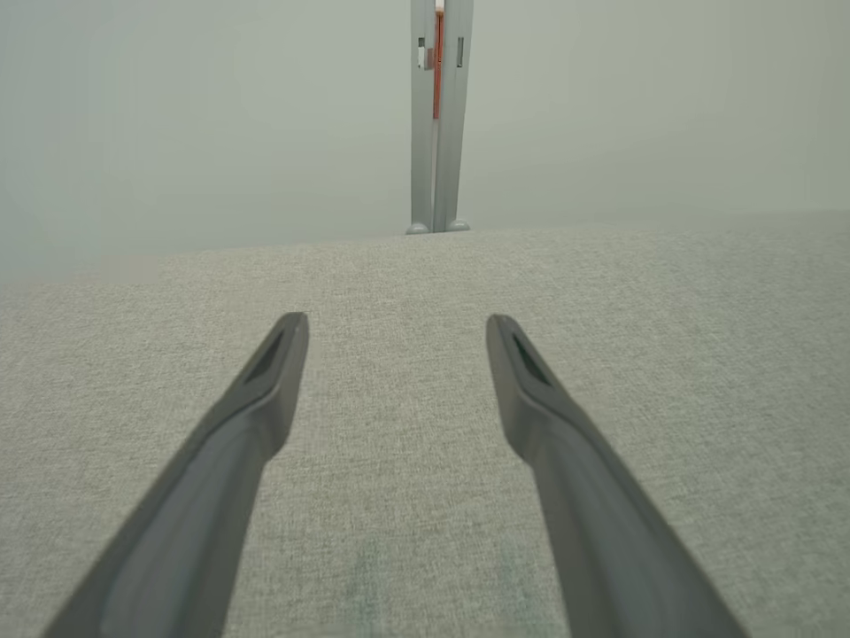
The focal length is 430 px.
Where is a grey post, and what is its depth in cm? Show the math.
Location: (448, 116)
Edge pixels: (411, 116), (464, 117)
Span in the image = √((464 - 411)² + (117 - 116)²) = 53 px
True span ≈ 7.8 cm
Depth = focal length × true span / span in the image = 430 × 7.8 / 53 = 63.3 cm
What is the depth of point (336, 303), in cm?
28.3
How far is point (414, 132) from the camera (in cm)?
62.6
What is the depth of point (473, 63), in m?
0.586
